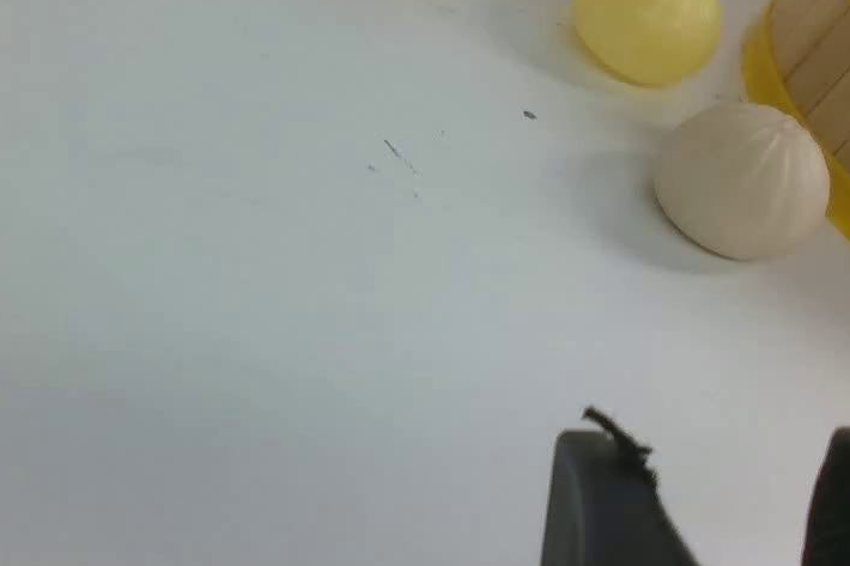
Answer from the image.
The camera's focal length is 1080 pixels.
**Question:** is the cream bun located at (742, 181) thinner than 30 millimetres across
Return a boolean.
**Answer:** false

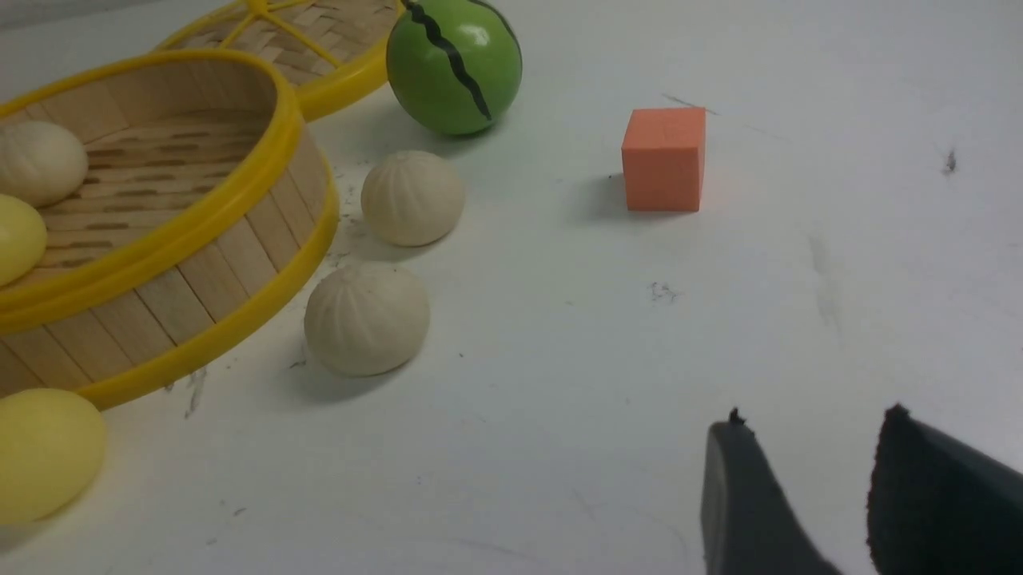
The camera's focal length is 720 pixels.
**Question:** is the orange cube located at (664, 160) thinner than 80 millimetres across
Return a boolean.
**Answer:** true

